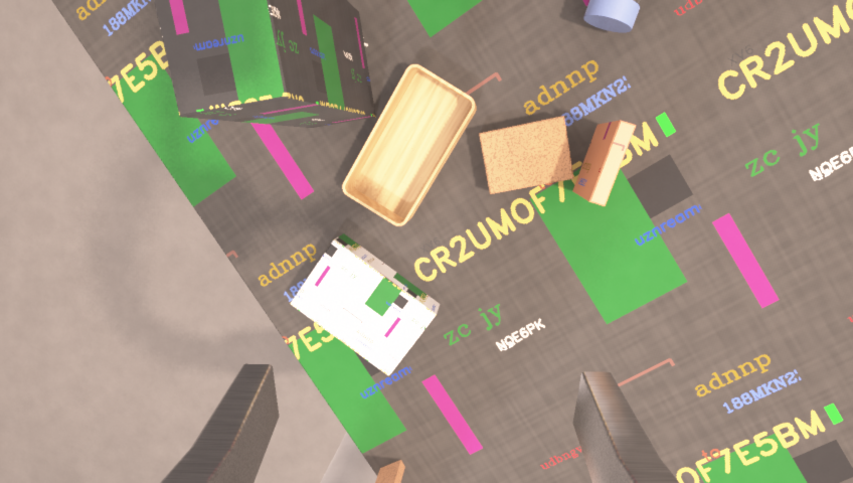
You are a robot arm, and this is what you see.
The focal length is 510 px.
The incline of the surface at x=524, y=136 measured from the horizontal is 0 deg.
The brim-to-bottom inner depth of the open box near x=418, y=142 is 0.025m.
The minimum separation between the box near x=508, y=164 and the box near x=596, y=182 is 0.006m.
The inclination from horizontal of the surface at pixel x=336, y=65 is 90 deg.
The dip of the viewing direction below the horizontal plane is 77 deg.
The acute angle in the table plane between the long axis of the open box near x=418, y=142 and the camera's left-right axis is 59 deg.
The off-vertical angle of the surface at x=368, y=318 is 90 deg.
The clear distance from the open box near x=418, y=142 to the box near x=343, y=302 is 0.033m.
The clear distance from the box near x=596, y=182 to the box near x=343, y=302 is 0.128m.
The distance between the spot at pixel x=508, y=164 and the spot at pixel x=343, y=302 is 0.153m.
